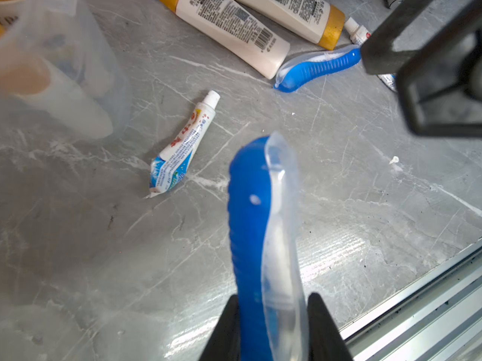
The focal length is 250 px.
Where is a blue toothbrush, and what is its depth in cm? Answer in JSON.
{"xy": [247, 216], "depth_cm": 6.4}
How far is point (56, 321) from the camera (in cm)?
18.4
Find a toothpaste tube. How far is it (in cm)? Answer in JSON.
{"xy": [183, 147], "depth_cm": 20.6}
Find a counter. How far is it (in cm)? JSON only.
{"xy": [41, 255], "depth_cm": 18.6}
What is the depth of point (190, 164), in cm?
22.3
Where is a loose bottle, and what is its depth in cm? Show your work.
Pixel: (231, 22)
Opposite edges: (211, 38), (236, 2)
Apparent span = √((236 - 211)² + (38 - 2)²) = 44 px
True span ≈ 3.7 cm
Depth = focal length × true span / apparent span = 250 × 3.7 / 44 = 21.0 cm
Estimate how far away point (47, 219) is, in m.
0.190
